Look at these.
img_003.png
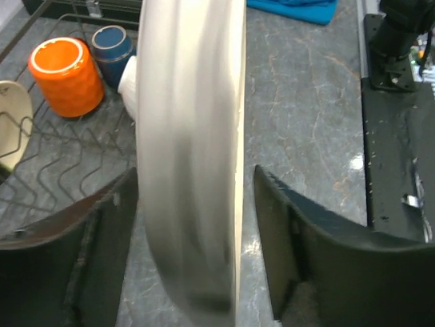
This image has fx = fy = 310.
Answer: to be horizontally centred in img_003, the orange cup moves right.
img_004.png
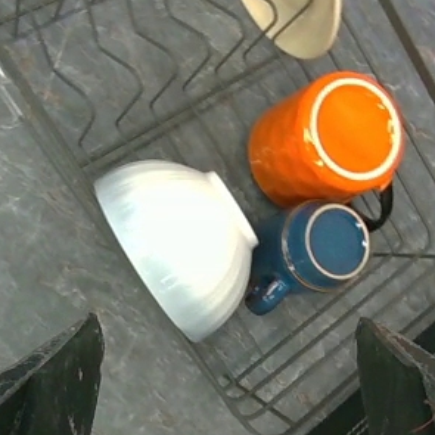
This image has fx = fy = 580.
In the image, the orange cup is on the right.
